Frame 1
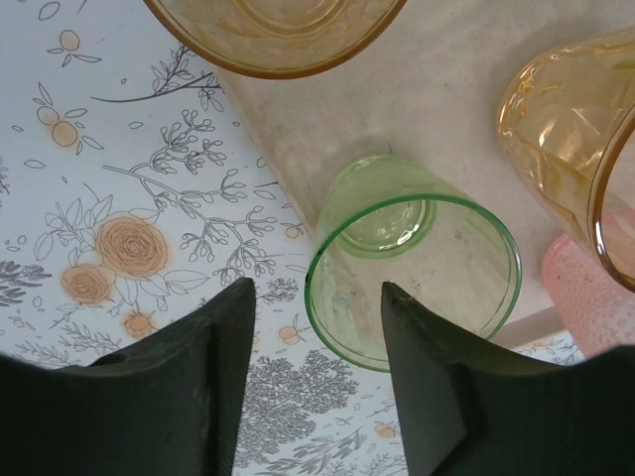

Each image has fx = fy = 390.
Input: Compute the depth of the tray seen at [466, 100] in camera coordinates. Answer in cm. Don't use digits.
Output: Eighteen centimetres
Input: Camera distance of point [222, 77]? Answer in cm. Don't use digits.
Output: Seventeen centimetres
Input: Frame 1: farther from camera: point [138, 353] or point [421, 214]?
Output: Point [421, 214]
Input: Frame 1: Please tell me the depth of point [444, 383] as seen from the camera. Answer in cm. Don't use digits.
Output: Seven centimetres
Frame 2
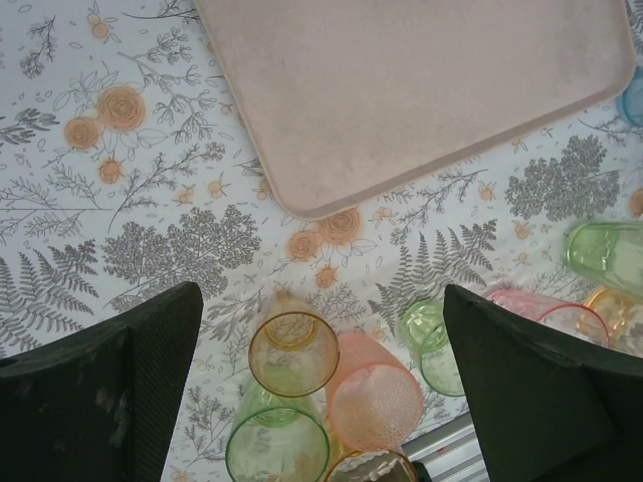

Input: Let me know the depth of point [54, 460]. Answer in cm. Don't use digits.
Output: Seven centimetres
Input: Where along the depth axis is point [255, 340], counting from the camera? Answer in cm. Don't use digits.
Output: Thirty-three centimetres
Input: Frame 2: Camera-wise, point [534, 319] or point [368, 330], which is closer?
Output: Point [534, 319]
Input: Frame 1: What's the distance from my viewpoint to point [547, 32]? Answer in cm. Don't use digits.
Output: Sixteen centimetres
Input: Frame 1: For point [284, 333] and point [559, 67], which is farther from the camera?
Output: Point [284, 333]
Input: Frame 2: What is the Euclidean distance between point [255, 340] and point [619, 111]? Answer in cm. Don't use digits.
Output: Forty-three centimetres
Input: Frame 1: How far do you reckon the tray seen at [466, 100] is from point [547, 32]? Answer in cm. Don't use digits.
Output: Four centimetres
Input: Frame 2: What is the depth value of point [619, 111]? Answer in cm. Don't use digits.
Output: Forty centimetres
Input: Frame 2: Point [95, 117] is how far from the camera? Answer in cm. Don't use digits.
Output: Thirty-four centimetres
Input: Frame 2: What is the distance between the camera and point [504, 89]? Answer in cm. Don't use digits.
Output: Thirty-eight centimetres
